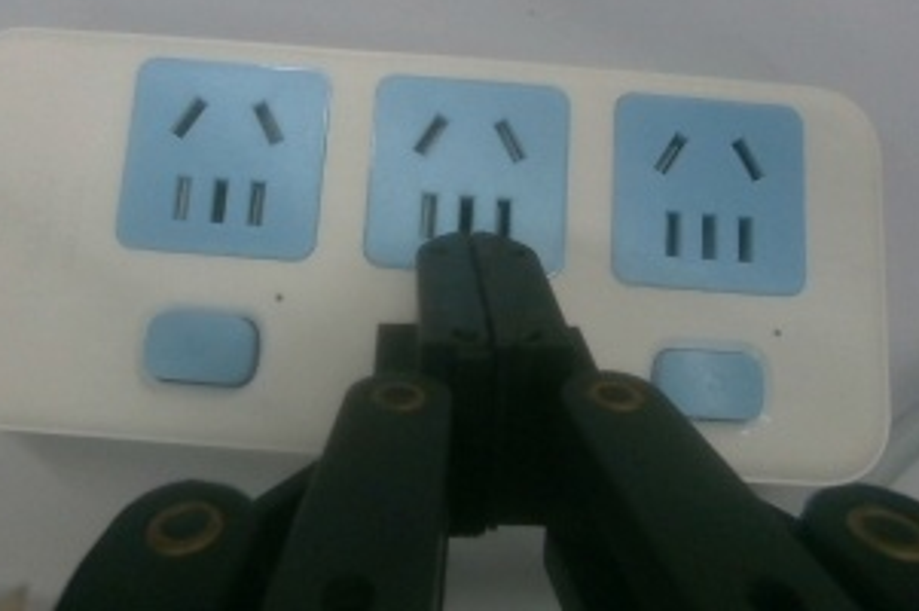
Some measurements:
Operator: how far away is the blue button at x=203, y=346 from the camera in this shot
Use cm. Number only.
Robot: 10
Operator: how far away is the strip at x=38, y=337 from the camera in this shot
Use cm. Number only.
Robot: 10
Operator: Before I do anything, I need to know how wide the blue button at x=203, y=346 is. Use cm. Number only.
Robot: 1
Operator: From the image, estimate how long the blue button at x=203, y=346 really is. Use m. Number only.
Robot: 0.02
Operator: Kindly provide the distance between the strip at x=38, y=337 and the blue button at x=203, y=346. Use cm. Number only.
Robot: 3
